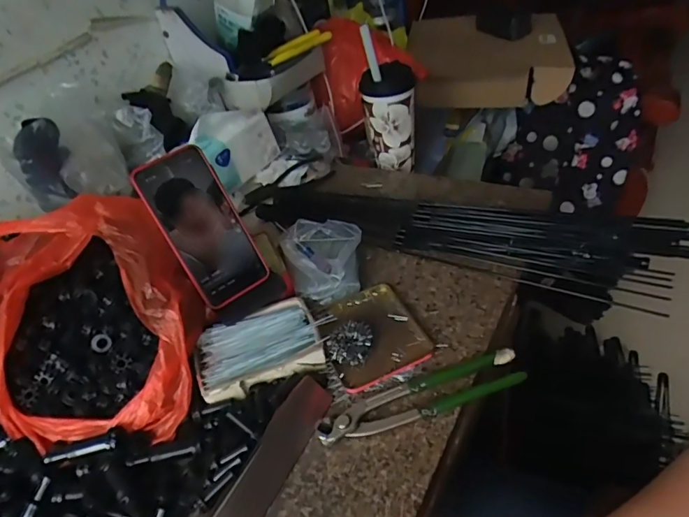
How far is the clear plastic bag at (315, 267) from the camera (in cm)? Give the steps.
Endpoints: (321, 222), (321, 304)
Real size ≈ 10.0 cm
Apparent size = 304 − 222 = 82 px
Focal length ≈ 490 px
Depth = focal length × real size / apparent size = 490 × 10.0 / 82 = 59.8 cm
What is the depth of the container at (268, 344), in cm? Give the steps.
Endpoints: (195, 368), (324, 320)
Real size ≈ 14.3 cm
Apparent size = √((324 − 195)² + (368 − 320)²) = 138 px
Depth = focal length × real size / apparent size = 490 × 14.3 / 138 = 50.8 cm
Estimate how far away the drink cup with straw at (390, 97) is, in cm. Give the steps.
Endpoints: (363, 24), (410, 171)
Real size ≈ 24.4 cm
Apparent size = √((410 − 363)² + (171 − 24)²) = 154 px
Depth = focal length × real size / apparent size = 490 × 24.4 / 154 = 77.6 cm
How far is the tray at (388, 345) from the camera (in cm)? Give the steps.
Endpoints: (334, 367), (421, 327)
Real size ≈ 10.3 cm
Apparent size = √((421 − 334)² + (367 − 327)²) = 96 px
Depth = focal length × real size / apparent size = 490 × 10.3 / 96 = 52.6 cm
